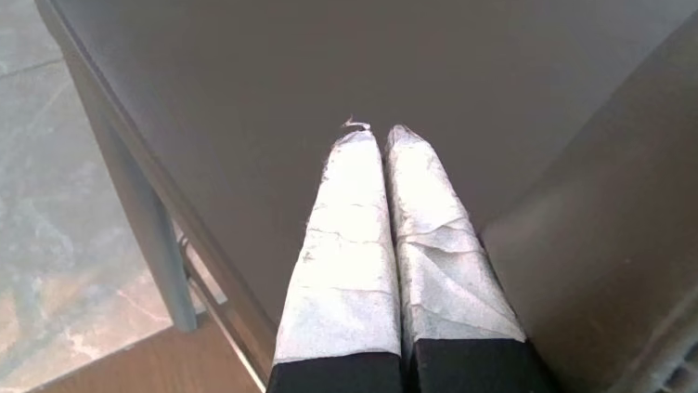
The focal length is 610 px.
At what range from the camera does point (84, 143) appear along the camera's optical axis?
3.487ft

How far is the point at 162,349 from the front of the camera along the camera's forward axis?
846 millimetres

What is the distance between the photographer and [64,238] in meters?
0.94

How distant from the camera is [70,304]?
2.881 ft

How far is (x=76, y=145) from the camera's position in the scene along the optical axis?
3.478 feet

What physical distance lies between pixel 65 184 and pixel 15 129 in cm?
17.7

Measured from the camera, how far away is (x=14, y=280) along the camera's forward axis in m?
0.90

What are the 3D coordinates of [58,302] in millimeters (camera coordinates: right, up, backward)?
(-428, -156, -879)

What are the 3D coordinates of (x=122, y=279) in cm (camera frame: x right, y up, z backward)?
(-34.3, -12.5, -90.7)

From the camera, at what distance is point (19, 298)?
0.88m

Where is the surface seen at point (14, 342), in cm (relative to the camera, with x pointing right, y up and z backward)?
(-47.2, -20.5, -84.0)

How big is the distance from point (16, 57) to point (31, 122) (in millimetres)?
199

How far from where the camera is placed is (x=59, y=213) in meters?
0.97

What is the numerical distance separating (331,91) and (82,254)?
0.77m

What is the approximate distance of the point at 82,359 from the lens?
832 millimetres
